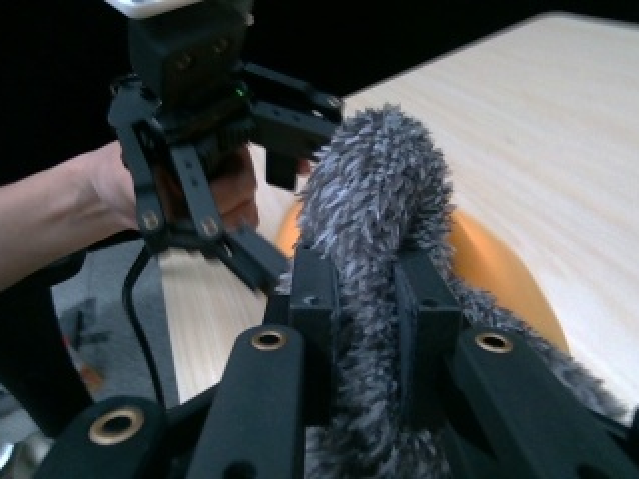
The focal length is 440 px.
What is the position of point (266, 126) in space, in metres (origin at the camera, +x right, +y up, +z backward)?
(-0.025, 0.053, -0.205)

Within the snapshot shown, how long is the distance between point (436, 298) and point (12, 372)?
0.485 metres

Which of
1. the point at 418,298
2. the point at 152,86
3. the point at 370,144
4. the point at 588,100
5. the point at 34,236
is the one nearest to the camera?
the point at 418,298

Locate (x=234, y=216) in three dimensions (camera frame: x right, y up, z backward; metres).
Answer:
(-0.047, 0.013, -0.240)

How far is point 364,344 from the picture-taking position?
8.1 centimetres

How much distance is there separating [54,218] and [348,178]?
27.9 centimetres

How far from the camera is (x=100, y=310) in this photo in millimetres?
1438

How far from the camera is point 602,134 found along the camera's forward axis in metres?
0.376

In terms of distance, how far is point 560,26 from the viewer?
22.33 inches

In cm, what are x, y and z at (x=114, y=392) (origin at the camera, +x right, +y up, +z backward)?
(-55.7, -41.6, -116.8)

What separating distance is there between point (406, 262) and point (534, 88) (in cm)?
46.0

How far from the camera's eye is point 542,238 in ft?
1.004

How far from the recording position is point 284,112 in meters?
0.209

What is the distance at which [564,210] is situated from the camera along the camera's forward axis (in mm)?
321

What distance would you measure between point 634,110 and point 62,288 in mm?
1740

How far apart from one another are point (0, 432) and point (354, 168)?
57.04 inches

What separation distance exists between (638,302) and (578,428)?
0.255 m

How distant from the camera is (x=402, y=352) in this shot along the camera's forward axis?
0.080 meters

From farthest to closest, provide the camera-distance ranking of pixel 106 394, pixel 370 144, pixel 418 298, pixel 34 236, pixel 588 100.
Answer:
pixel 106 394
pixel 588 100
pixel 34 236
pixel 370 144
pixel 418 298

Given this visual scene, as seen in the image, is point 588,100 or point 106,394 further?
point 106,394

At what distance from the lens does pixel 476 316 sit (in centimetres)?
9.3

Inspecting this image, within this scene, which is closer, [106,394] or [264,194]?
[264,194]

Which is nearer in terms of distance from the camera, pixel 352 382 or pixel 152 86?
pixel 352 382
